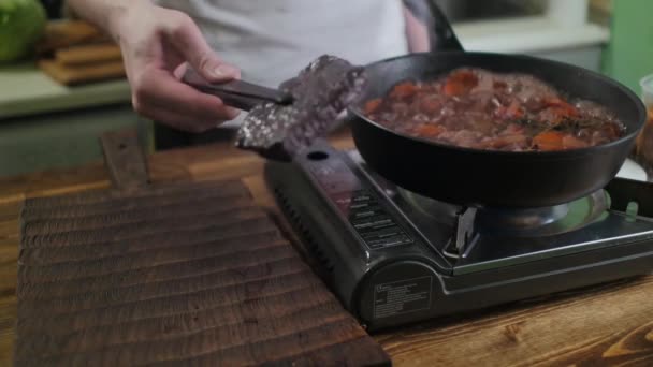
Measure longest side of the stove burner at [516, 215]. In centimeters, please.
In real life, the stove burner at [516, 215] is about 18.5 cm long.
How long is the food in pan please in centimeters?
Physically, the food in pan is about 24.4 cm in length.
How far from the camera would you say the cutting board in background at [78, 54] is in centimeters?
In camera coordinates, the cutting board in background at [78, 54] has a depth of 155.4 cm.
